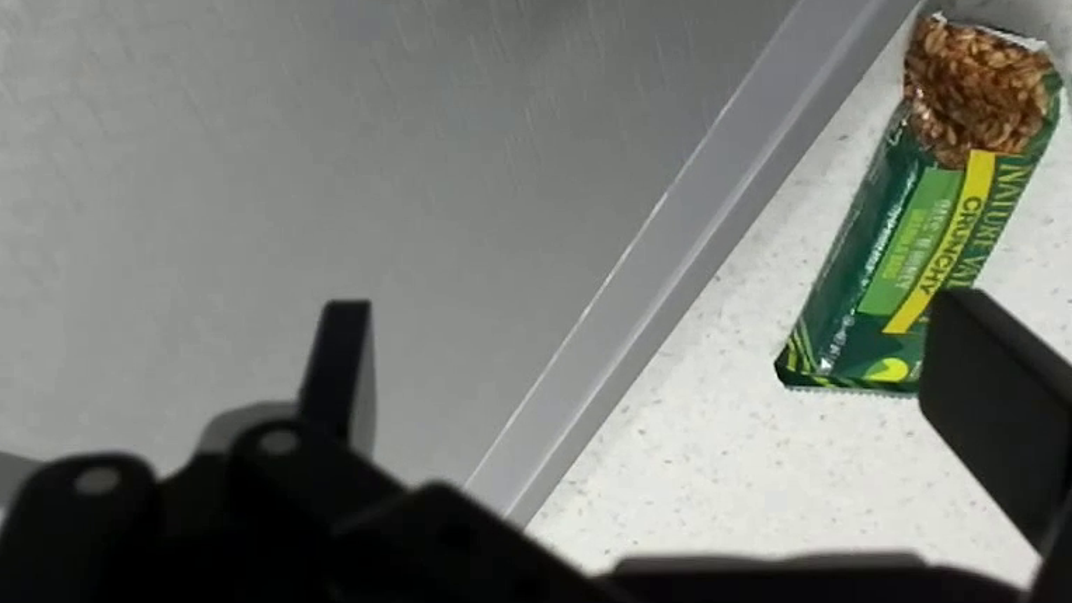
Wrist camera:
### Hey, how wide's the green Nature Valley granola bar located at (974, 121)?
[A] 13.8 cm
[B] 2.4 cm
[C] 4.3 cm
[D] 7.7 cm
C

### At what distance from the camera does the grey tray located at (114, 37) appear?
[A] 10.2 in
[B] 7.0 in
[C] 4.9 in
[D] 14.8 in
A

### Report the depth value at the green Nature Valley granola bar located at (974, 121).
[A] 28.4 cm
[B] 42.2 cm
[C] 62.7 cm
A

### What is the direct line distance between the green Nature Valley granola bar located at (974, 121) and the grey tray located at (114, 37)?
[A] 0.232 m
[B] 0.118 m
A

